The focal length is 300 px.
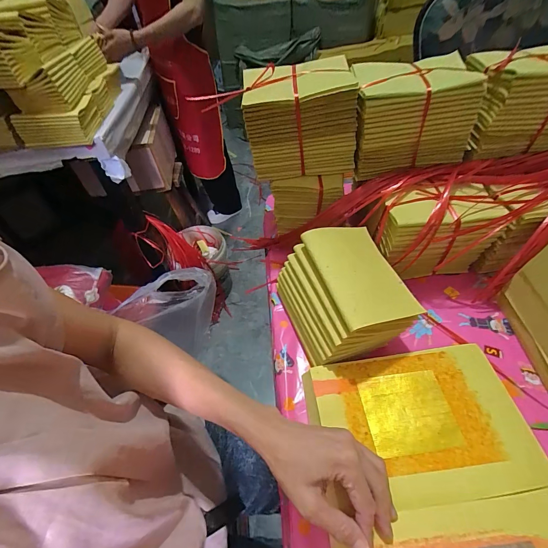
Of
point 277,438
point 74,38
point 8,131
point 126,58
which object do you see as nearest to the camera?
point 277,438

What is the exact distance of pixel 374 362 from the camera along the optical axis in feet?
1.325

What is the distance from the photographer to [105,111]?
0.852 m

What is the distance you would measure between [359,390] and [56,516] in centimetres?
31.2

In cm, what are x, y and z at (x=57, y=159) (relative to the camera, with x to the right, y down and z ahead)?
(-57.0, -30.2, 80.0)

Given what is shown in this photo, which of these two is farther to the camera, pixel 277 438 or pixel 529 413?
pixel 529 413

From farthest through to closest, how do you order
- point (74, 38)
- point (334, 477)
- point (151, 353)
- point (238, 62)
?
point (238, 62) → point (74, 38) → point (151, 353) → point (334, 477)

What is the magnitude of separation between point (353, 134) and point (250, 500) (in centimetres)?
61.5

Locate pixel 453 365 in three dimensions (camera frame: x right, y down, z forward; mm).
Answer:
(233, 118, 394)

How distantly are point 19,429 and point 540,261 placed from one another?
559 millimetres

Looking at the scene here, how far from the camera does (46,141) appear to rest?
29.99 inches

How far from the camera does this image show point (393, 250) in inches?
18.31

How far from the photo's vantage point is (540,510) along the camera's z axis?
0.951 ft

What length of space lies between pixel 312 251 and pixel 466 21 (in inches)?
38.67

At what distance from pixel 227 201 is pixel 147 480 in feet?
5.363

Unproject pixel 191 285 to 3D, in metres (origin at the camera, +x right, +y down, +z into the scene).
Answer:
(-0.244, 0.033, 0.896)

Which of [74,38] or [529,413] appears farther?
[74,38]

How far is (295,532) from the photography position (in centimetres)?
32.2

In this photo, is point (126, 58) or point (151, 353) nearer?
point (151, 353)

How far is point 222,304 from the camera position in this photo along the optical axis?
1.416m

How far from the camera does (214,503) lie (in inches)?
15.93

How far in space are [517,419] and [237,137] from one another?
2507mm

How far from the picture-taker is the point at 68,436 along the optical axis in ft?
0.651
